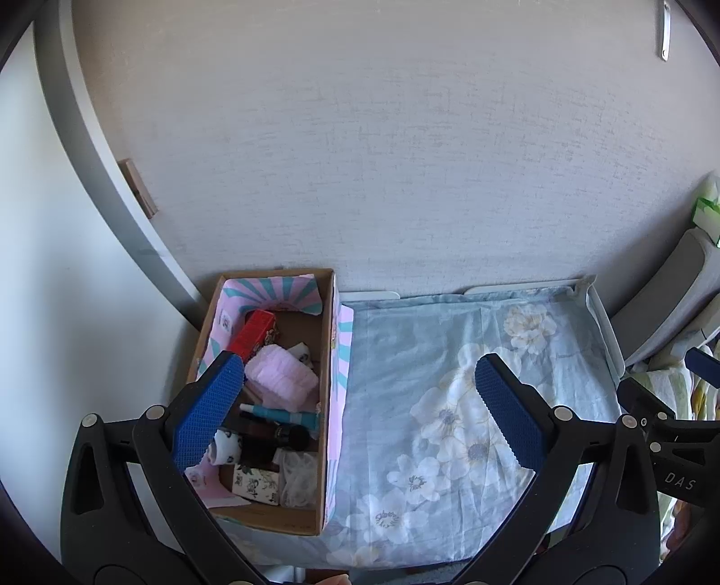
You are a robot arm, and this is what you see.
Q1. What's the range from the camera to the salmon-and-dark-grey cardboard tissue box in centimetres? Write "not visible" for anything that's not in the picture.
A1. not visible

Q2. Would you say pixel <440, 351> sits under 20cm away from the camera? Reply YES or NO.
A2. NO

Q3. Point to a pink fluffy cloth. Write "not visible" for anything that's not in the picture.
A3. <281, 377>

